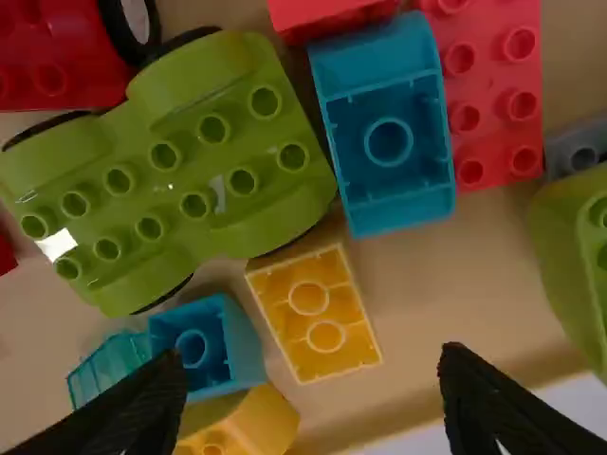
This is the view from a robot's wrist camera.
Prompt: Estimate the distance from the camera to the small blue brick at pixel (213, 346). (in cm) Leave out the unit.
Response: 13.4

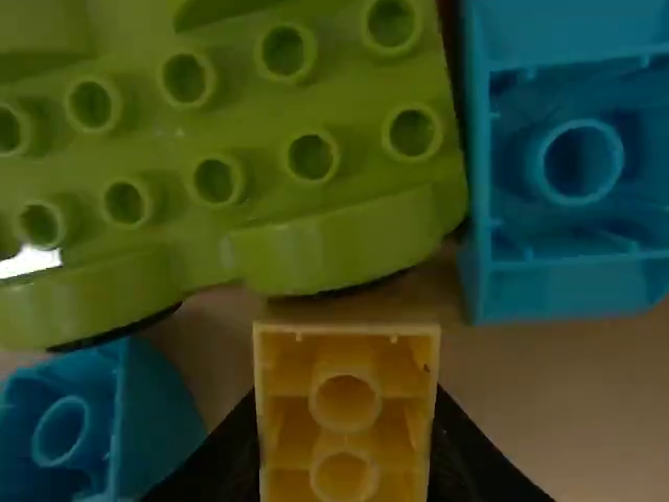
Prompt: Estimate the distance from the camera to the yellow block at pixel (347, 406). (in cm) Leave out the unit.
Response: 7.4

